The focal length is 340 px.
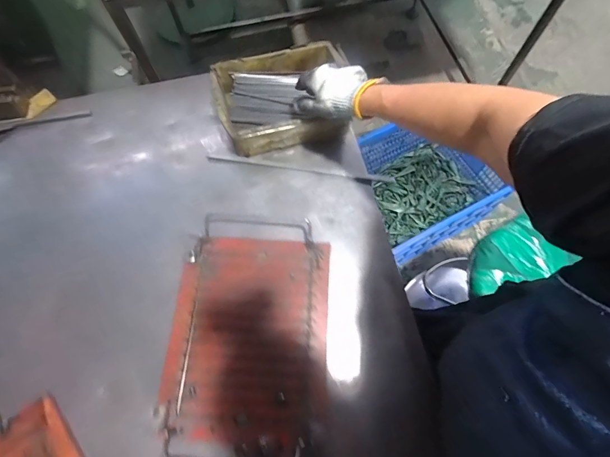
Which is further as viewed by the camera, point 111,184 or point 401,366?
point 111,184

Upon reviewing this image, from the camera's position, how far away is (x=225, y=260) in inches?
22.25

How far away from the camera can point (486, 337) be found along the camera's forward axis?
0.853 ft

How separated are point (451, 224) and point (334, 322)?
0.758m

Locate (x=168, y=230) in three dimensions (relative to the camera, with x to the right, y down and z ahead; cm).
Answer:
(-24.6, 0.4, 61.3)

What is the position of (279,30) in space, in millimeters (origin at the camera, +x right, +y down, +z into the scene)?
(-129, -988, 1687)

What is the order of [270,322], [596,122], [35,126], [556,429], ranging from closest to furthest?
[556,429]
[596,122]
[270,322]
[35,126]

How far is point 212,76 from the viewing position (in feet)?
2.077

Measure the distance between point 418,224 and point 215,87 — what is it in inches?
36.37

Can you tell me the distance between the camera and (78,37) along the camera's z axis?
1.541m

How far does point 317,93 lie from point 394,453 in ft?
1.702

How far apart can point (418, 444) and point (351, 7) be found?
5.856 feet

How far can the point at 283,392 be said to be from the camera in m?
0.489

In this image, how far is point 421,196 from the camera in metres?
1.295

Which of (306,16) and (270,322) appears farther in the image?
(306,16)

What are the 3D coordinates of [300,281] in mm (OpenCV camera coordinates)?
(-7, 87, 556)

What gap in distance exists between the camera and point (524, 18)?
69.43 inches

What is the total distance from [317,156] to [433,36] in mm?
1311

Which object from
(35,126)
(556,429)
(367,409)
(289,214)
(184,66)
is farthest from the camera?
(184,66)

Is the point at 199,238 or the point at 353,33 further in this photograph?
the point at 353,33

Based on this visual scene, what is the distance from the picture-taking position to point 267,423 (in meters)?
0.474

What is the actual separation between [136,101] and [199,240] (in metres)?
0.360

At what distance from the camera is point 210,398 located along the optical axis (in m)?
0.492
